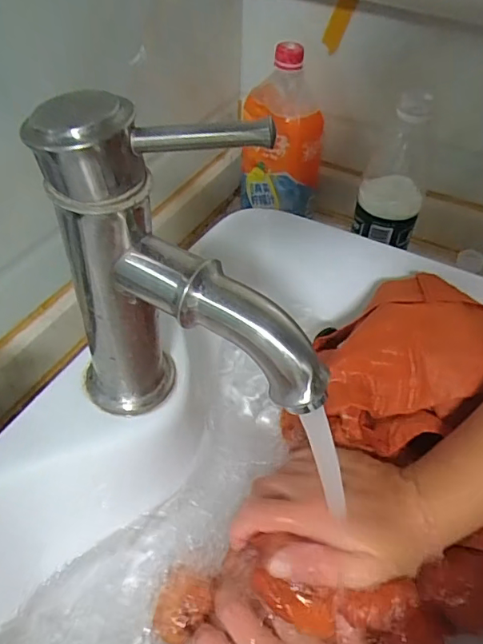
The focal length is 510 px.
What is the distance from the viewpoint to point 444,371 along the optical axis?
0.358 meters

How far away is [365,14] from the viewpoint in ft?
1.738

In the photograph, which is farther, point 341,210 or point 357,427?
point 341,210

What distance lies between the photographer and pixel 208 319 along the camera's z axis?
9.31 inches

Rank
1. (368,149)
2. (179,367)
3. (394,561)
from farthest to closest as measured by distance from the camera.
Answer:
(368,149) → (179,367) → (394,561)

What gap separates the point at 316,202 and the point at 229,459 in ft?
1.357

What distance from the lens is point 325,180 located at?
67.3 centimetres

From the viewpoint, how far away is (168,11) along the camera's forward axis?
0.539 metres

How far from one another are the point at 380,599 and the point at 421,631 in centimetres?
4.0

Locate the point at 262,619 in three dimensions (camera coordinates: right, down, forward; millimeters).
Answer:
(12, 174, 299)

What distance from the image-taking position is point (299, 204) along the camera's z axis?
0.630m

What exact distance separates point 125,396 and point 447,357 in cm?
22.2

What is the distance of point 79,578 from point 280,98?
19.37 inches

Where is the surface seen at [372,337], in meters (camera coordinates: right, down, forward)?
(0.095, 0.011, 0.371)

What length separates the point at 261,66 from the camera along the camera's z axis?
640mm

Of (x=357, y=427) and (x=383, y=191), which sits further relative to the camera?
(x=383, y=191)

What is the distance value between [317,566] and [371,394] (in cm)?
12.5

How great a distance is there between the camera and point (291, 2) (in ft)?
1.811

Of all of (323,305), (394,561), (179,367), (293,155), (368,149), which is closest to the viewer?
(394,561)

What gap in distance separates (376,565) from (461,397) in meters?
0.128

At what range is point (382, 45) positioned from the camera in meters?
0.571

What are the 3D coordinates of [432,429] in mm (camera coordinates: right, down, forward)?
(132, 74, 353)

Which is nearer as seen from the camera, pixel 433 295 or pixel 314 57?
pixel 433 295
